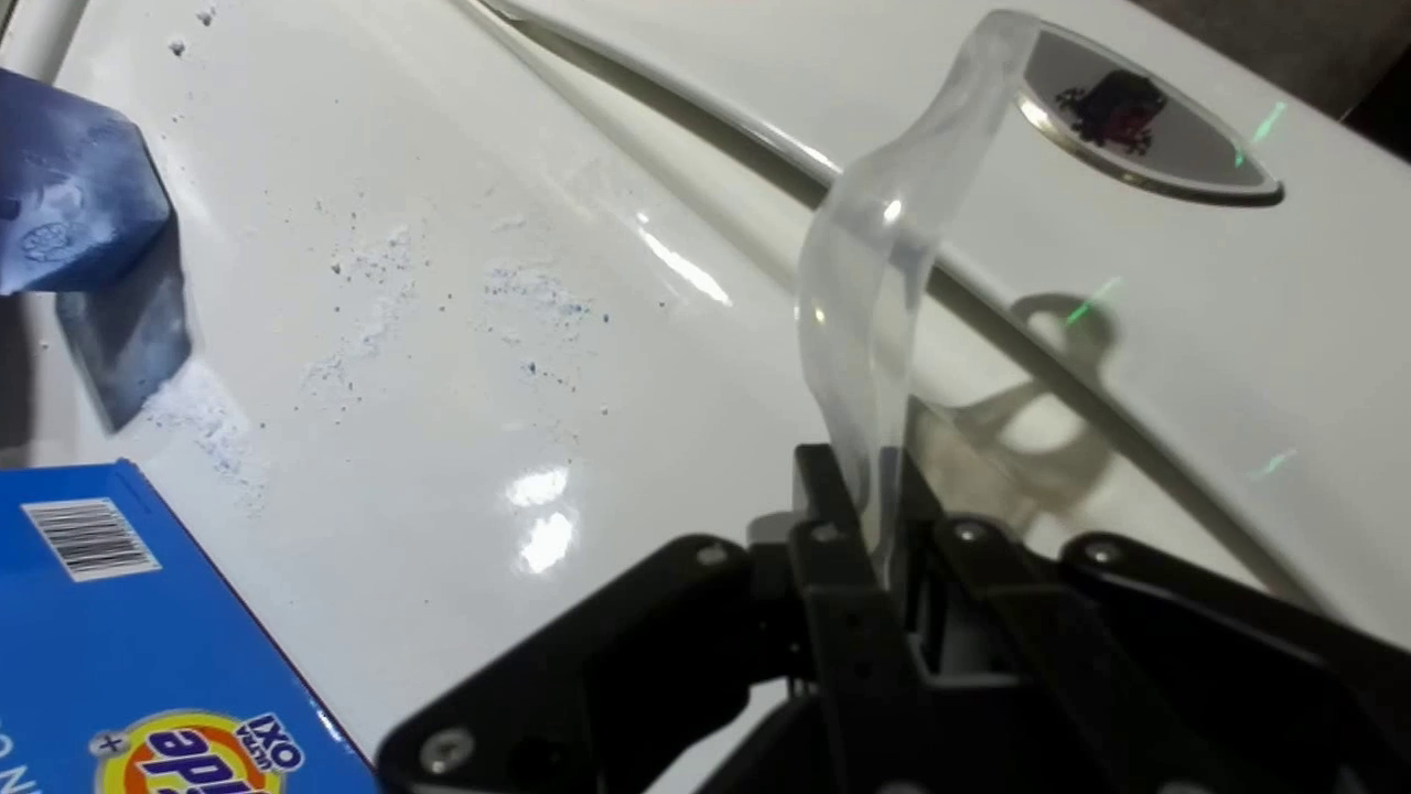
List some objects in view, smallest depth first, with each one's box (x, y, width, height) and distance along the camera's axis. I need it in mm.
- blue detergent box: [0, 461, 378, 333], 249 mm
- blue detergent box: [0, 69, 172, 227], 286 mm

